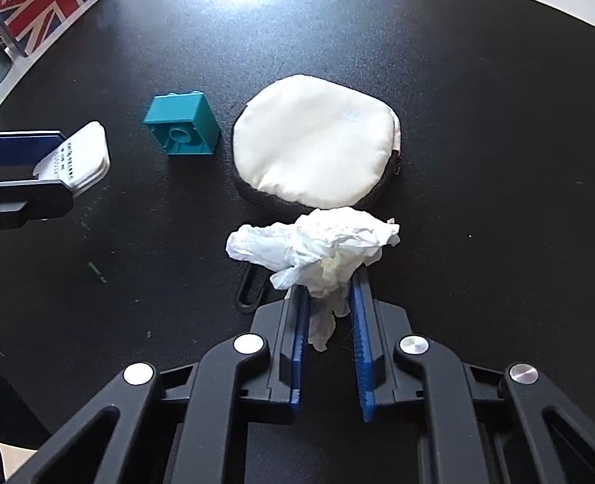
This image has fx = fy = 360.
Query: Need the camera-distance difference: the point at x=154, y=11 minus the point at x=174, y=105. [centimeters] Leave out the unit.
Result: 10.0
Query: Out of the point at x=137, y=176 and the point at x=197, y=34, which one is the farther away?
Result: point at x=197, y=34
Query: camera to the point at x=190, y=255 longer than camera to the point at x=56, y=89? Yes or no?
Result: No
